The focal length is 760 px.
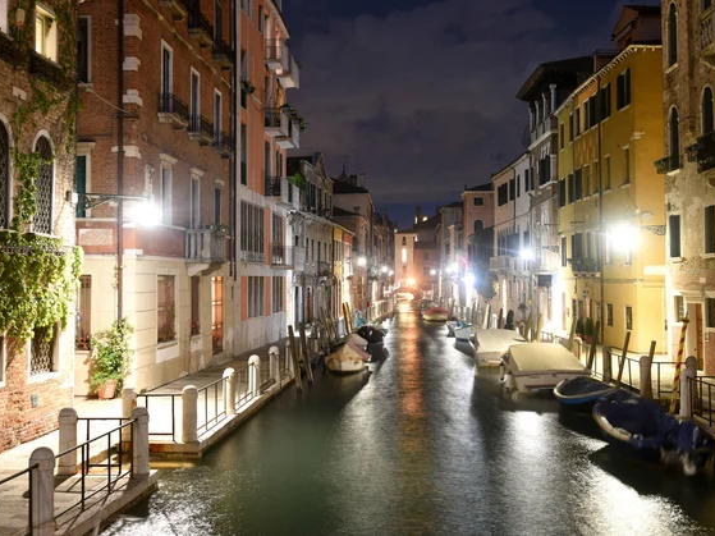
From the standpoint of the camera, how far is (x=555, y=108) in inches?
1640

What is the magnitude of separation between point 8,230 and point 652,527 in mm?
11690

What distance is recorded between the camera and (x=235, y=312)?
29543mm

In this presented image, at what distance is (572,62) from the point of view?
1651 inches

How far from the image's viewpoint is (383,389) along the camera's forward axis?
25.8 m

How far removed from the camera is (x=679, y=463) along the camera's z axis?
46.6 feet

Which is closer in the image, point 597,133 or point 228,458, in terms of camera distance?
point 228,458

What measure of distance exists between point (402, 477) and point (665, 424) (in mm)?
5451

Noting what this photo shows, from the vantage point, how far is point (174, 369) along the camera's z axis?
22292 mm

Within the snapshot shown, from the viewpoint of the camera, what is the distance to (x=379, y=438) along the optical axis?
1770 centimetres

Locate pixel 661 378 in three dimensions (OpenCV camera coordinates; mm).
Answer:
(9337, 3375, 23180)

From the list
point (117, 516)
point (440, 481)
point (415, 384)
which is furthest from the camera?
point (415, 384)

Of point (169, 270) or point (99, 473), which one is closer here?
point (99, 473)

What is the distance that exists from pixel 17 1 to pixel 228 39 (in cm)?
1660

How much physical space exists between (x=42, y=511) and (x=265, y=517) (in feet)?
12.0

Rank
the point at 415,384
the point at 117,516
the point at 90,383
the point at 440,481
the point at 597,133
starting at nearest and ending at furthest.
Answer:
the point at 117,516 < the point at 440,481 < the point at 90,383 < the point at 415,384 < the point at 597,133

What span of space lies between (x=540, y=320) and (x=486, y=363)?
594 cm

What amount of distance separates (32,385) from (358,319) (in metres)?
38.3

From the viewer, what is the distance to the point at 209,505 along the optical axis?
12.2 meters

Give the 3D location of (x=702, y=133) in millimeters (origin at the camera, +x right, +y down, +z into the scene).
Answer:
(10528, -4094, 23040)

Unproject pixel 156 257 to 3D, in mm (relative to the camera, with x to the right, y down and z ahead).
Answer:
(-5499, -280, 20683)

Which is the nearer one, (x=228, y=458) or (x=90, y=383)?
(x=228, y=458)

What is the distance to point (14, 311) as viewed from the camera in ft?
44.4
